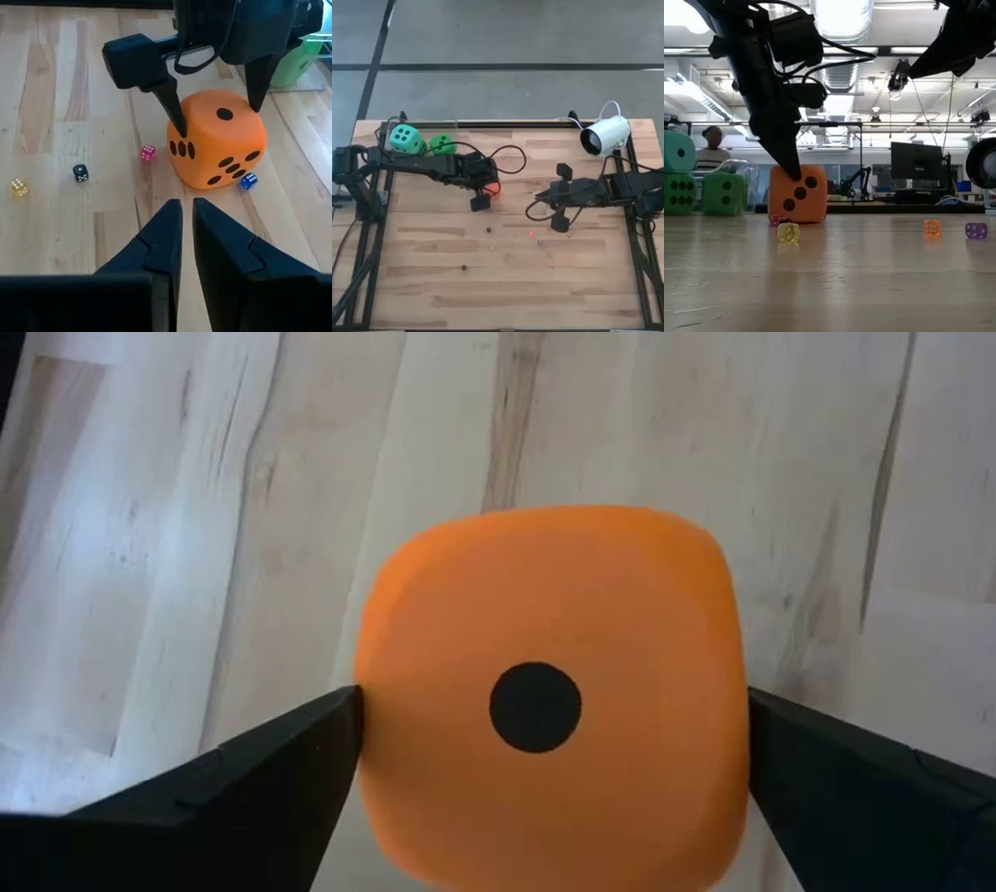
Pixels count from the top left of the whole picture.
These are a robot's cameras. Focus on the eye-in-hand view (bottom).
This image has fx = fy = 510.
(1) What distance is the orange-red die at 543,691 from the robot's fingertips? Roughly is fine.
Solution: 1cm
